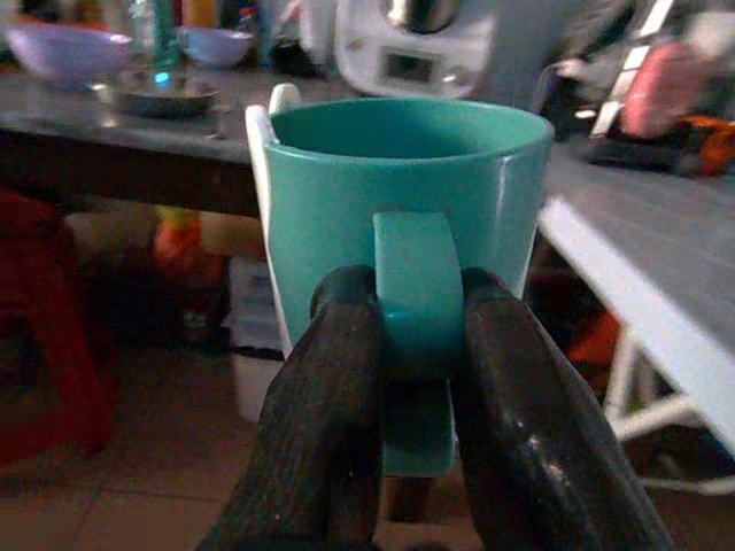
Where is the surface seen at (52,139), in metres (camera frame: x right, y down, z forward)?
(-0.358, -0.149, 0.531)

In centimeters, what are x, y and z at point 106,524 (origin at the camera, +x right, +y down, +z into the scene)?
(-47.7, 46.4, 85.5)

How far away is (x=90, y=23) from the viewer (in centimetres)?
100.7

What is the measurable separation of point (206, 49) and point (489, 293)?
1.011 m

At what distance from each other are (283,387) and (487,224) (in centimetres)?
6.0

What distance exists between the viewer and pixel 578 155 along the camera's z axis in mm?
728

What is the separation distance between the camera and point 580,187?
1.931ft

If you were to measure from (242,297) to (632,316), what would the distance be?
0.832m

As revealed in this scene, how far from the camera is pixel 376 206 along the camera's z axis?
92 mm

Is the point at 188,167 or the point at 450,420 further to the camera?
the point at 188,167

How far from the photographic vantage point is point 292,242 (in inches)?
4.32

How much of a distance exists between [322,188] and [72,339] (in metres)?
0.965

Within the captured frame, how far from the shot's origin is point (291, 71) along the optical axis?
102.9 cm

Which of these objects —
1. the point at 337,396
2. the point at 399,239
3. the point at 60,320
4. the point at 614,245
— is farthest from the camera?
the point at 60,320

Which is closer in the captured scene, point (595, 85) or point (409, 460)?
point (409, 460)

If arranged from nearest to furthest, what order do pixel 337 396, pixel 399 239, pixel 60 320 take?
pixel 337 396 → pixel 399 239 → pixel 60 320

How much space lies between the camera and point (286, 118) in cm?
15.1

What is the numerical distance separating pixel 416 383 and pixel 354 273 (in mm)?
23

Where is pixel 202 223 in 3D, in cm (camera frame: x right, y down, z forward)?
(-38.5, -11.0, 109.4)

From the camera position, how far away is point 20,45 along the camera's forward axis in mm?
613

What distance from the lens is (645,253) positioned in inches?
16.58

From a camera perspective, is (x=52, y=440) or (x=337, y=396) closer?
(x=337, y=396)

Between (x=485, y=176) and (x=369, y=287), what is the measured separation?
3.5 cm
